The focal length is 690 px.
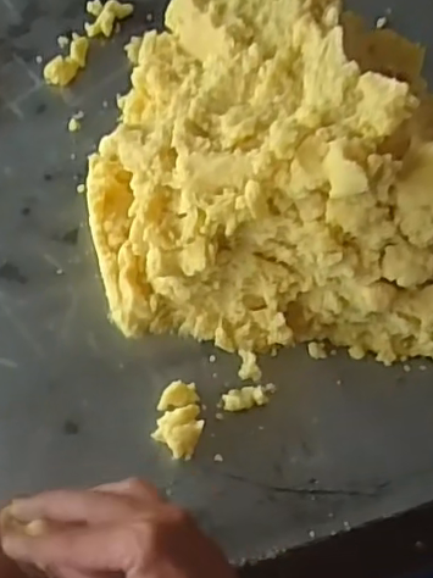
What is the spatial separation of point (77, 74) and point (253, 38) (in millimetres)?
195

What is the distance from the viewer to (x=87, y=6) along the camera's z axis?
673 mm

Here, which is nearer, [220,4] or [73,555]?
[73,555]

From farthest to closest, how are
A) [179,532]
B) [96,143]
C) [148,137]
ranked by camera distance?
[96,143] → [148,137] → [179,532]

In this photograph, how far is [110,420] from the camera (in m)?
0.473

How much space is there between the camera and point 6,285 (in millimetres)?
516

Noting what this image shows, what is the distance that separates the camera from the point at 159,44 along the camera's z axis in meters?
0.540

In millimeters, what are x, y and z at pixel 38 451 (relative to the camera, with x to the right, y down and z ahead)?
(-121, 110, 449)

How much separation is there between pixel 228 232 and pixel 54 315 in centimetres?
14.5

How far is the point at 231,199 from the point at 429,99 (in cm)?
17.3

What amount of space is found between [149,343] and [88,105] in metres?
0.230

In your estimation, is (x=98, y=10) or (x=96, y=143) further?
(x=98, y=10)

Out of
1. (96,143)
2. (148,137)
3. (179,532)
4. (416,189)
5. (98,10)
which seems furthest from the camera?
(98,10)

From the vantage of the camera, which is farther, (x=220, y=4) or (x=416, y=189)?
(x=220, y=4)

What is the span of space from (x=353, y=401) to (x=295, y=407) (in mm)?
41

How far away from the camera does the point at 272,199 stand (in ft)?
1.497

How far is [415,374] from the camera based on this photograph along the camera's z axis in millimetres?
526

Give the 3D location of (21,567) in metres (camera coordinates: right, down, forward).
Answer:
(-0.107, 0.154, 0.352)

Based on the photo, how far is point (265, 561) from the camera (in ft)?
1.404

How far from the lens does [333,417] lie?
19.64 inches

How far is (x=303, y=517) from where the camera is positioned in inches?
17.93

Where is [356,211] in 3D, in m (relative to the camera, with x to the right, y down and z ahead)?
(0.080, -0.041, 0.444)

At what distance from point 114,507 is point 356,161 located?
0.229 m
